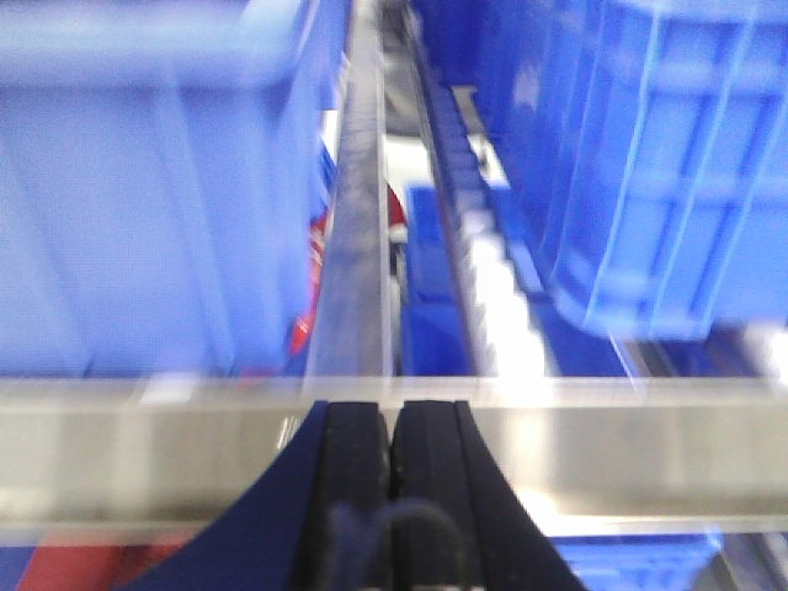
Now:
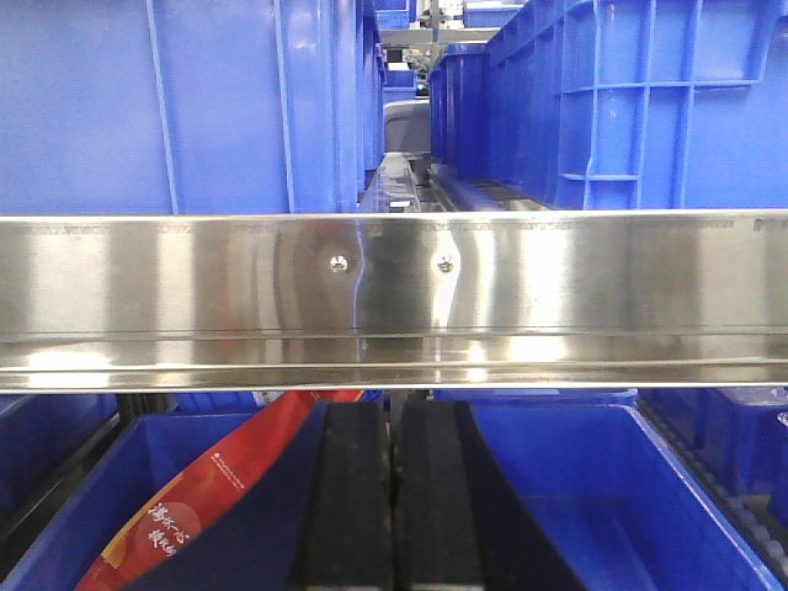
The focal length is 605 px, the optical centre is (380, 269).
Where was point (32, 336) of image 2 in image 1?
out of view
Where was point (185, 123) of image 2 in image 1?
[69, 268]
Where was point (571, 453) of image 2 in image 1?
hidden
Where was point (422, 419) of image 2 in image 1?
on the gripper
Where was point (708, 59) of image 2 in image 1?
[781, 154]
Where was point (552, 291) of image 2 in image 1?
[537, 455]
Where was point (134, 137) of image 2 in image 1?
[3, 283]
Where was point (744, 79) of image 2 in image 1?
out of view
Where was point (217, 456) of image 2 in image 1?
hidden
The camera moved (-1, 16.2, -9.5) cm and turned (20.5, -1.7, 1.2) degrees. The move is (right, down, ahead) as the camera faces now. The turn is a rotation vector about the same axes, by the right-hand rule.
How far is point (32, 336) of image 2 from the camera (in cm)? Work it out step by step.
Same point in image 1: out of view, so can't triangulate
Depth by eye ~ 32.6 cm
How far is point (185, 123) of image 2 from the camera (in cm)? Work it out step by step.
Same point in image 1: (69, 268)
Lens distortion: small
Without the rotation = (69, 268) rotated by (-20.5, 1.7, -1.2) degrees = (74, 499)
Shift in y = 499 - 123 = 376 px
Pixels from centre = 499 - 269 = 230 px
Depth = (focal length * move down - pixels from centre * move ahead) / shift = (605 * 16.2 - 230 * (-9.5)) / 376 = (9801 - (-2185)) / 376 = 11986 / 376 = 31.9 cm
